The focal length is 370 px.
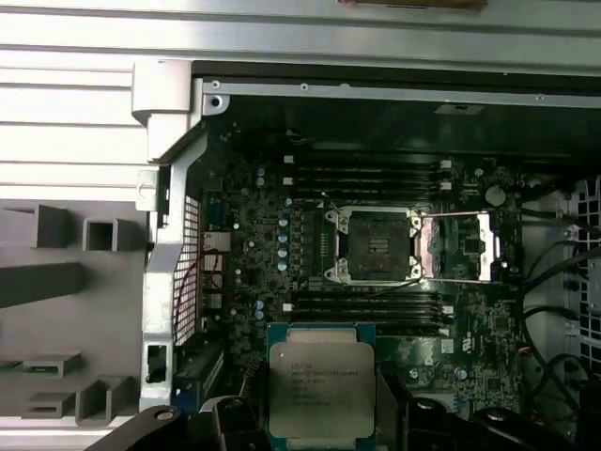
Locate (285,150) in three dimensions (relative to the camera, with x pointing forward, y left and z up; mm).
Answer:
(357, 14, 76)

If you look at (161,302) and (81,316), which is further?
(81,316)

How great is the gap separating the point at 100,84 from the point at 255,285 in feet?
0.85

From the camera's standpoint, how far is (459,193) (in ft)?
1.19

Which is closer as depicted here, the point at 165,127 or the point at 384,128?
the point at 165,127

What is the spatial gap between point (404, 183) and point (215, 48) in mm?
236

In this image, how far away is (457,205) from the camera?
36.3cm

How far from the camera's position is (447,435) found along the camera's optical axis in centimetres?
9.7

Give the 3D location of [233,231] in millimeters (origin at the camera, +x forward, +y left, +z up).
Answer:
(353, 62, -1)

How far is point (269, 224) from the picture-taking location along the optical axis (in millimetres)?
354

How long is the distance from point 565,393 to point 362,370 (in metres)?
0.30

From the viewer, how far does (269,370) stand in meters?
0.15

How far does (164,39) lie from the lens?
0.38 meters

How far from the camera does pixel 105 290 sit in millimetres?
360

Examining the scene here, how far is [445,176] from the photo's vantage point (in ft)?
1.14

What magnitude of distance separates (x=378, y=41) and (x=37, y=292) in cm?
39.6

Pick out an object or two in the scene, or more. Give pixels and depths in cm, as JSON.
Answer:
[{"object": "cpu", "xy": [320, 389], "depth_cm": 14.9}, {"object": "motherboard socket", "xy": [375, 246], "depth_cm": 35.5}]

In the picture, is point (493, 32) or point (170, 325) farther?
point (493, 32)
